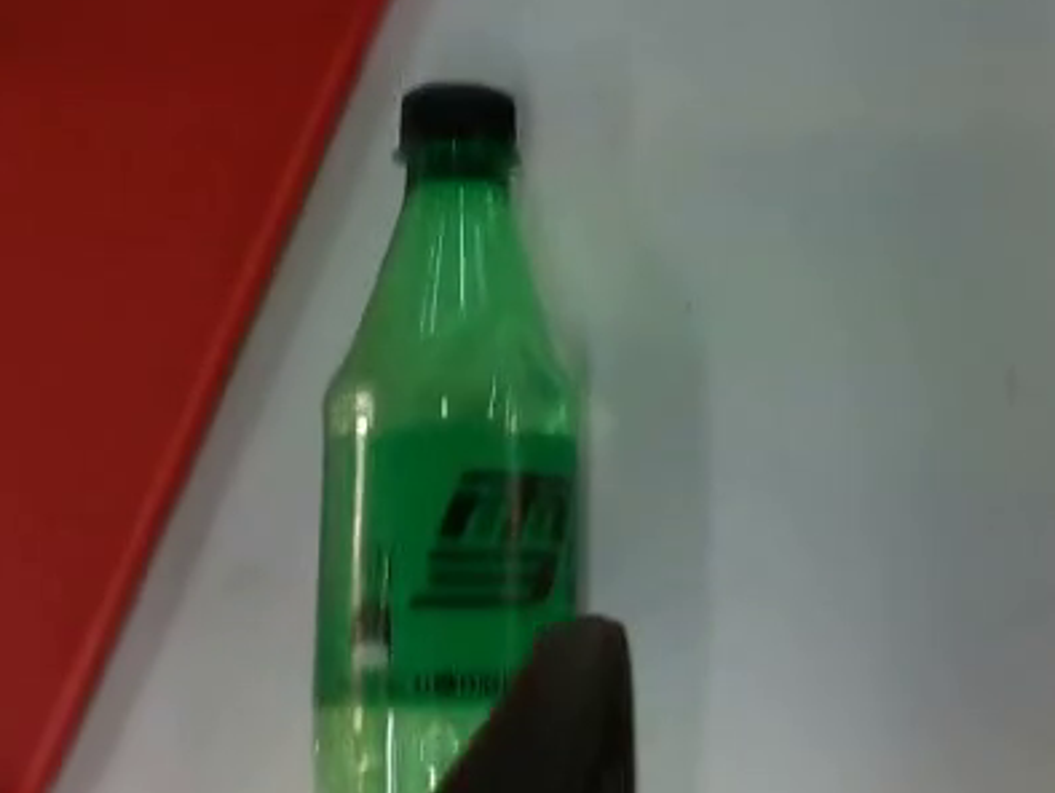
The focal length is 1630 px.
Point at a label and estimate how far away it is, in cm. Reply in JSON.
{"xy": [445, 558], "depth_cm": 36.3}
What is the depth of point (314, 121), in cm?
44.2
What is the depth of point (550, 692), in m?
0.101
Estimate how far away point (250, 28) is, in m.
0.452
